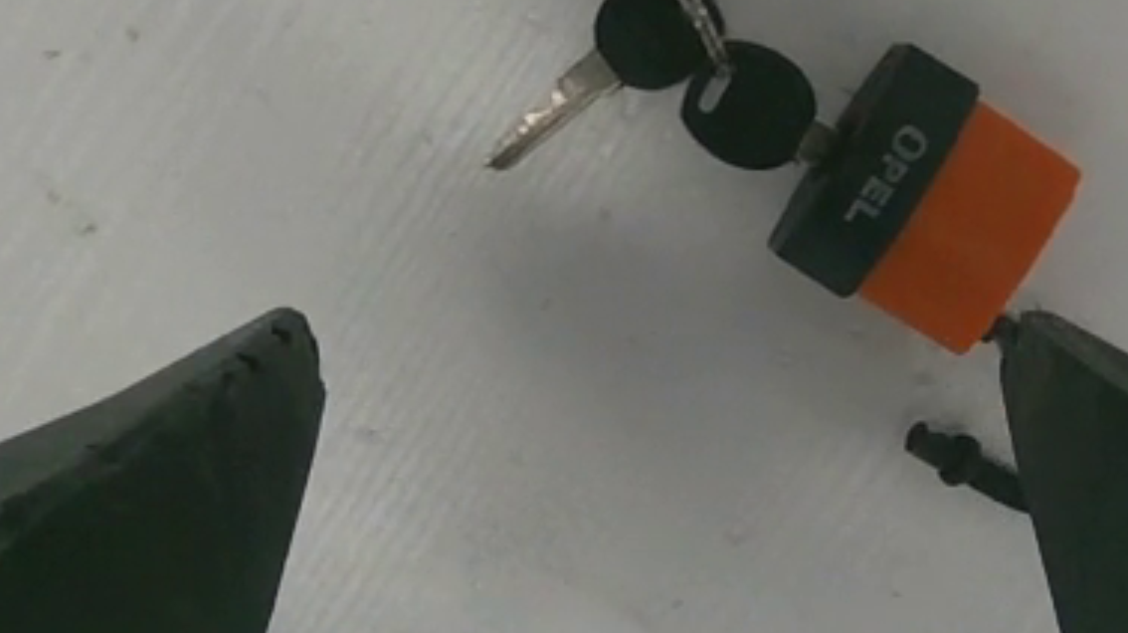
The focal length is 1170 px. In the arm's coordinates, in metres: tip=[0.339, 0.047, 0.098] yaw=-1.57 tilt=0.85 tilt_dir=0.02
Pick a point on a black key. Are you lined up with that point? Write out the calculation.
Black key: at (753, 114)
Spot straight below the gripper: (676, 276)
Offset right in the image: about 0.014 m
Offset up in the image: about 0.031 m
Image right, in the arm's axes = (cos(yaw), sin(yaw)) = (cos(-1.57), sin(-1.57)) = (0.001, -1.000)
Image up, in the arm's axes = (-sin(yaw), cos(yaw)) = (1.000, 0.001)
Move = offset right * image right + offset up * image up = 0.014 * (0.001, -1.000) + 0.031 * (1.000, 0.001) = (0.031, -0.014) m
Goal = tip + move = (0.339, 0.047) + (0.031, -0.014) = (0.370, 0.033) m
Distance to move = sqrt(0.031^2 + (-0.014)^2) = 0.034 m
Lined up (within 0.02 m)? 0.034 >= 0.02, so no
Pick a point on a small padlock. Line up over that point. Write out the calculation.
Small padlock: at (932, 204)
Spot straight below the gripper: (676, 276)
Offset right in the image: about 0.045 m
Offset up in the image: about 0.015 m
Image right, in the arm's axes = (cos(yaw), sin(yaw)) = (cos(-1.57), sin(-1.57)) = (0.001, -1.000)
Image up, in the arm's axes = (-sin(yaw), cos(yaw)) = (1.000, 0.001)
Move = offset right * image right + offset up * image up = 0.045 * (0.001, -1.000) + 0.015 * (1.000, 0.001) = (0.015, -0.045) m
Goal = tip + move = (0.339, 0.047) + (0.015, -0.045) = (0.354, 0.002) m
Distance to move = sqrt(0.015^2 + (-0.045)^2) = 0.047 m
Lined up already (within 0.02 m)? 0.047 >= 0.02, so no
